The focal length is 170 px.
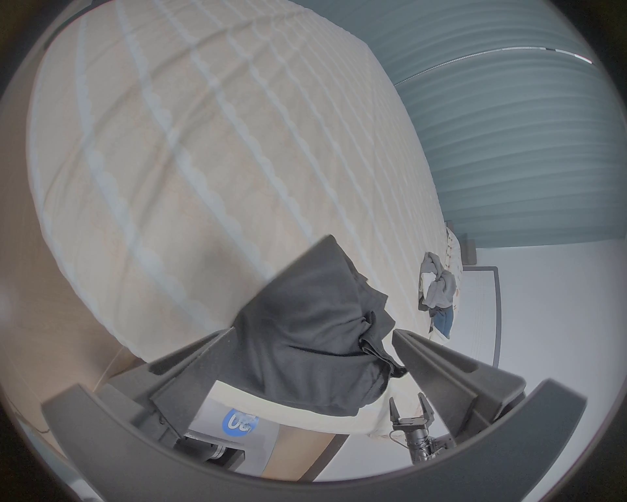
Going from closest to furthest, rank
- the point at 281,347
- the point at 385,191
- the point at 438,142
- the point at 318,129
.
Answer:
the point at 281,347 → the point at 318,129 → the point at 385,191 → the point at 438,142

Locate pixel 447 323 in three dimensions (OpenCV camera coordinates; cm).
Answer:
(64.1, 33.6, 62.9)

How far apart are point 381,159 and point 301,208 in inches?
12.45

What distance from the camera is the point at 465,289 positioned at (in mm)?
1099

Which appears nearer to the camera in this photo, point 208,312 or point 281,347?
point 208,312

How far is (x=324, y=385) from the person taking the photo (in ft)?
0.615

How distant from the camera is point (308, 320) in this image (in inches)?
7.36

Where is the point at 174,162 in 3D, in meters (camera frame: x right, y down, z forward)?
(-0.121, -0.079, 0.113)

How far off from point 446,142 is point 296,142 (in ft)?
4.831

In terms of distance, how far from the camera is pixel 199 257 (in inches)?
5.11

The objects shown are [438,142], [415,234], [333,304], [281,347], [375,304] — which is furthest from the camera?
[438,142]

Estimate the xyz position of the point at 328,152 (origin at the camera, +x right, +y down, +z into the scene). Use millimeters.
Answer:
(27, -162, 252)

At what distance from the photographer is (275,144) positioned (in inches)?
7.39

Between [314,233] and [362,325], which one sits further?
[362,325]

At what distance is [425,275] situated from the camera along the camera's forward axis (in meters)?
0.520

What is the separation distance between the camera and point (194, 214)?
0.419 feet

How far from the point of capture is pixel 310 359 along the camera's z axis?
18.1cm

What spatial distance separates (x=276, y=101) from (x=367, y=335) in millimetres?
380

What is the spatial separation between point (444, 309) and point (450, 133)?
126.9 cm

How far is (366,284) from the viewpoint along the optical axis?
0.280 meters

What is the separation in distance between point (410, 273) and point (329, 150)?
1.383ft

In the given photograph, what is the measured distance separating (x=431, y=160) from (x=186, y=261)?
5.477 ft

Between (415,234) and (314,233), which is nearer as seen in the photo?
(314,233)
